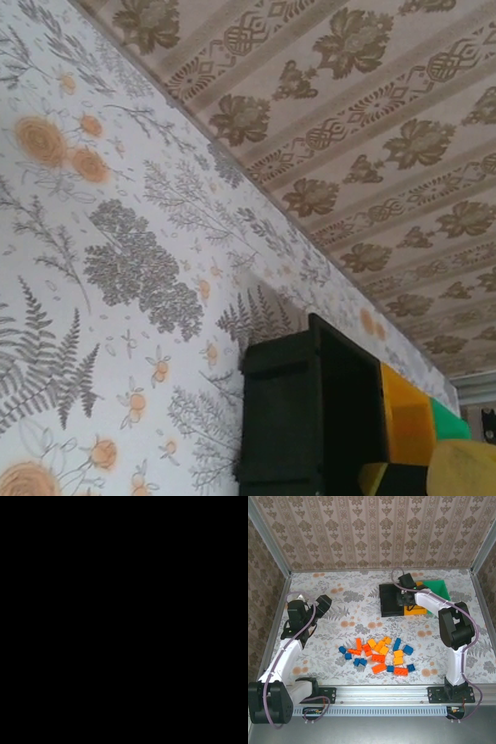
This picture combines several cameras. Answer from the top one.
Q1. In this wrist-cam shot, is the black bin at pixel column 311, row 438 right of the fingers? Reply YES or NO.
A1. YES.

Q2. Is the gripper going to be short of the black bin at pixel column 311, row 438 even after moving 30cm in the direction it points? Reply YES or NO.
A2. NO.

